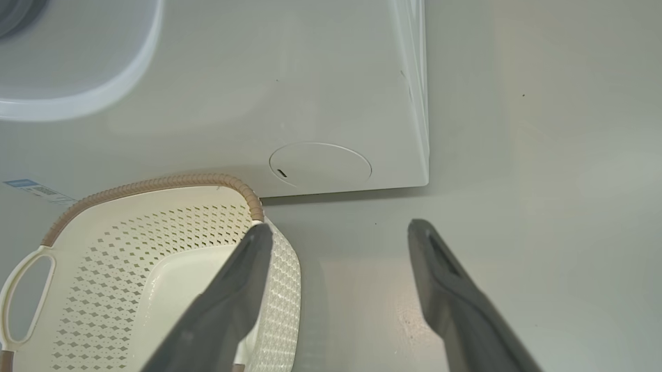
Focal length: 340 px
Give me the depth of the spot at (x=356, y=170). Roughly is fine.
The spot at (x=356, y=170) sits about 36 centimeters away.
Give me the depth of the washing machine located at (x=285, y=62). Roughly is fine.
The washing machine located at (x=285, y=62) sits about 23 centimeters away.
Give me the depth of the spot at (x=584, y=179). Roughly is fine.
The spot at (x=584, y=179) sits about 34 centimeters away.
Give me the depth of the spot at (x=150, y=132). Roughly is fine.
The spot at (x=150, y=132) sits about 33 centimeters away.
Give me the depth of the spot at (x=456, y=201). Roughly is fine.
The spot at (x=456, y=201) sits about 38 centimeters away.
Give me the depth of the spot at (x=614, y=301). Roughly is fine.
The spot at (x=614, y=301) sits about 29 centimeters away.
